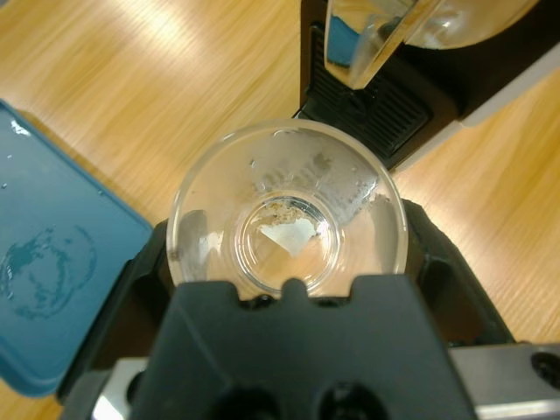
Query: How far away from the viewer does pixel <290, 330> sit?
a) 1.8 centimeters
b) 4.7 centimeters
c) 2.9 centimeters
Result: b)
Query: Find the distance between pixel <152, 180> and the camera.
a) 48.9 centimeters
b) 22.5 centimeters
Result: b)
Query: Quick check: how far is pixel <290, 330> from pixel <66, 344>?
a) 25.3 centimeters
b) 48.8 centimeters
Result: a)
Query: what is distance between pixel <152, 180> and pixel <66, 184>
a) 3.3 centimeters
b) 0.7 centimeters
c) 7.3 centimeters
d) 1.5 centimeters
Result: c)
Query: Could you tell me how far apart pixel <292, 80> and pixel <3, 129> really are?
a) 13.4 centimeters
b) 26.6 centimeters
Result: b)
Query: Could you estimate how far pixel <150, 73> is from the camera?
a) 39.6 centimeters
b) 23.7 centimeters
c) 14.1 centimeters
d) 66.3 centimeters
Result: b)
